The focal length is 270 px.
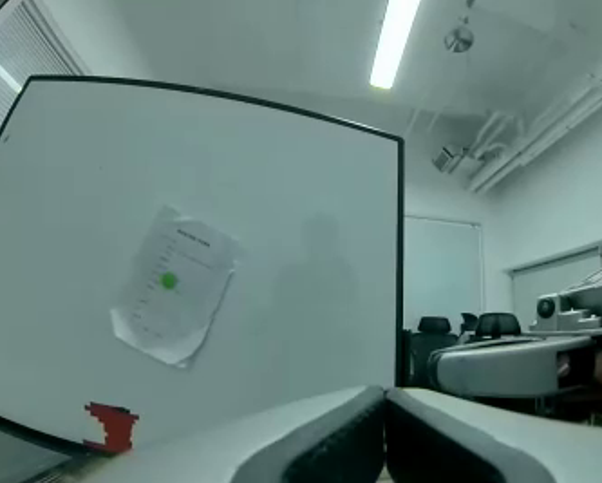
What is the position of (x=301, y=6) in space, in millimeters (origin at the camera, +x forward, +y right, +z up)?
(2148, -135, 2170)

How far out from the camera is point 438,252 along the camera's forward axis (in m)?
2.878

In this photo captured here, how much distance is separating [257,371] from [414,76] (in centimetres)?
287.2

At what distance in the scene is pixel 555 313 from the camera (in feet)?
0.490

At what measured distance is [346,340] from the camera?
1.934 feet

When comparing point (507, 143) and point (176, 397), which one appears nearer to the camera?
point (176, 397)

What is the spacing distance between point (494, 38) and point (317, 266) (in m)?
2.650

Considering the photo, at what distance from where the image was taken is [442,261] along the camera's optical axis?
9.348 ft

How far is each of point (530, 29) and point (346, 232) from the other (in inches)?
103.69

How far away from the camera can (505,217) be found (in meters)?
2.771

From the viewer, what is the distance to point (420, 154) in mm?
3185

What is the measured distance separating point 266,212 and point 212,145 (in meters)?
0.217

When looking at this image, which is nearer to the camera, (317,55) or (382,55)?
(382,55)

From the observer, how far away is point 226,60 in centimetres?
285.6

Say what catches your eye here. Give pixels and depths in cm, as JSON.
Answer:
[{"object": "paper", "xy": [172, 286], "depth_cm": 57.1}]

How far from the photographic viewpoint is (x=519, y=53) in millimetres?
1660

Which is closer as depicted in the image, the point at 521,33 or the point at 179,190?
the point at 179,190

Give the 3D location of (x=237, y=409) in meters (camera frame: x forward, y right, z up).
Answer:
(0.526, -0.146, -0.341)
